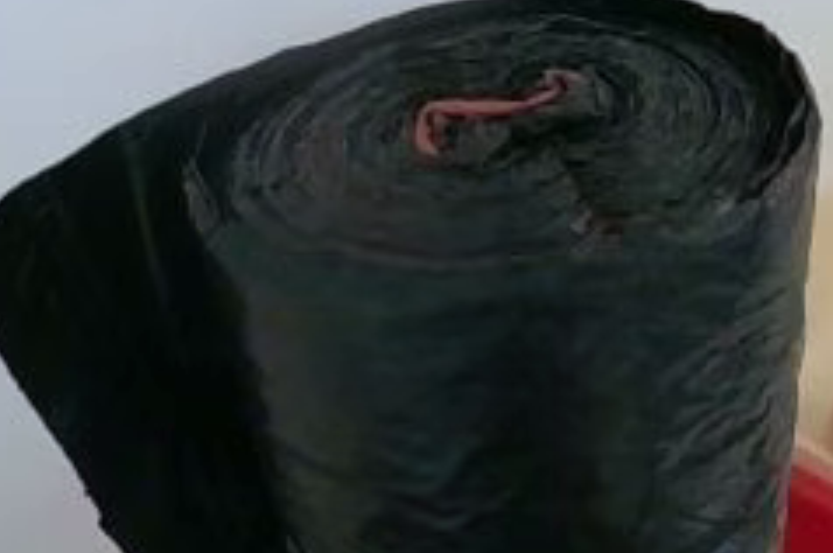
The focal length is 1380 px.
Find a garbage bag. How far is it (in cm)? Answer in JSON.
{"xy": [407, 330], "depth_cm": 9.0}
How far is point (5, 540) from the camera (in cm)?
24.3
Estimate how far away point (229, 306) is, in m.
0.099
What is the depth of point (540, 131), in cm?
10.2
